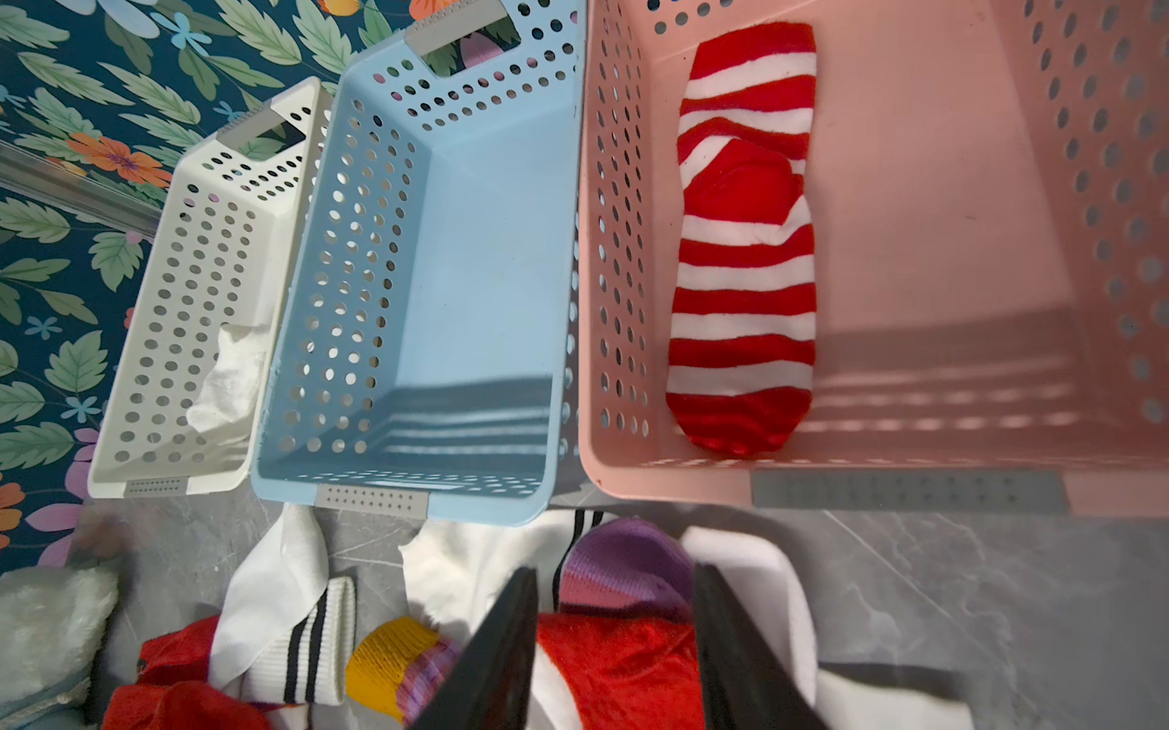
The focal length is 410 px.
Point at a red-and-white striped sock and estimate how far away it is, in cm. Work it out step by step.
Pixel: (744, 295)
Endpoints: (682, 235), (813, 241)
Size in the image = √((813 − 682)² + (241 − 235)²) = 131 px
Physical size ≈ 7.1 cm
Depth = focal length × physical size ÷ size in the image = 410 × 7.1 ÷ 131 = 22.2 cm
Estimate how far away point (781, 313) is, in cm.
21.2
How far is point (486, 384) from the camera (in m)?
0.29
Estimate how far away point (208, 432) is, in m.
0.35
